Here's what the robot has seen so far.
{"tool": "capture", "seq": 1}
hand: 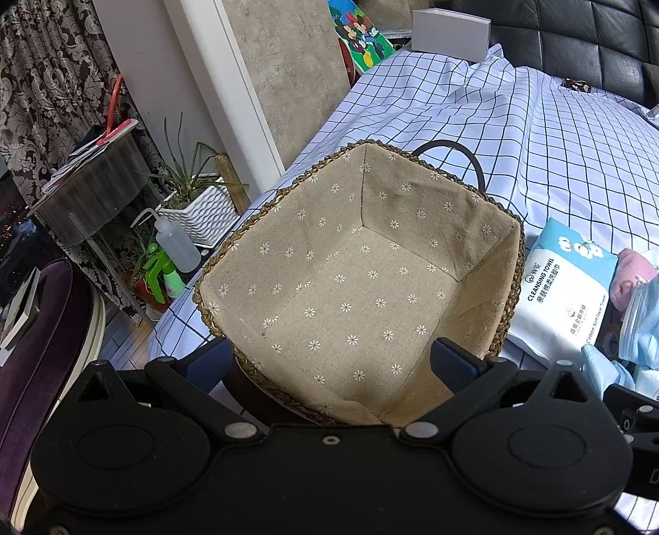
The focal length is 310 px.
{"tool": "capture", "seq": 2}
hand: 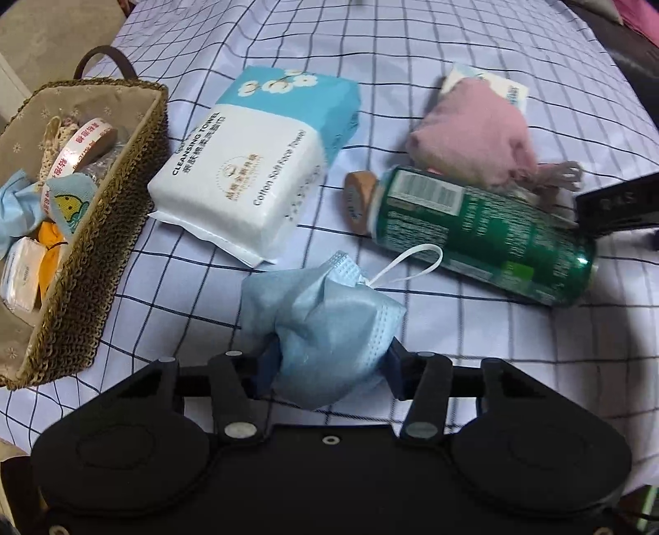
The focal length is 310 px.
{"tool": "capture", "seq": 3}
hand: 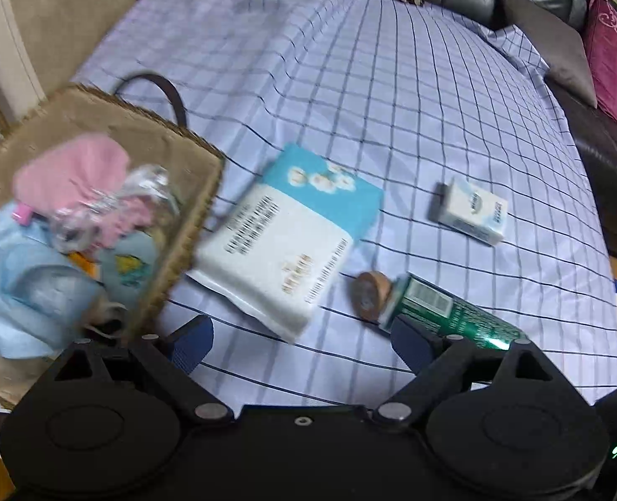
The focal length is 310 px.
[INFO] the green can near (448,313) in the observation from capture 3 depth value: 229mm
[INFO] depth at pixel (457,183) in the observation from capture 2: 162mm
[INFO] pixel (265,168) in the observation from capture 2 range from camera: 171mm
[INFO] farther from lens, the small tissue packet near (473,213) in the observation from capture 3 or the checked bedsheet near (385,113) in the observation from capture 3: the checked bedsheet
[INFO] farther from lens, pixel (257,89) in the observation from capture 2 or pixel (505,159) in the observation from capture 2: pixel (257,89) in the observation from capture 2
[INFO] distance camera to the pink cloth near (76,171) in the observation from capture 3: 146mm
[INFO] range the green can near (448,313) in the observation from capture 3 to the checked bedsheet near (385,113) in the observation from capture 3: 258mm
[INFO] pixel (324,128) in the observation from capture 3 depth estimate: 340mm
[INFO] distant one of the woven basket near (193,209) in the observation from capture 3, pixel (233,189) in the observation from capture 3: pixel (233,189) in the observation from capture 3
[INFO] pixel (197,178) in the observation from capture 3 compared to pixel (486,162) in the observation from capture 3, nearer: pixel (197,178) in the observation from capture 3
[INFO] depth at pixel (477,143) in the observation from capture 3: 358mm
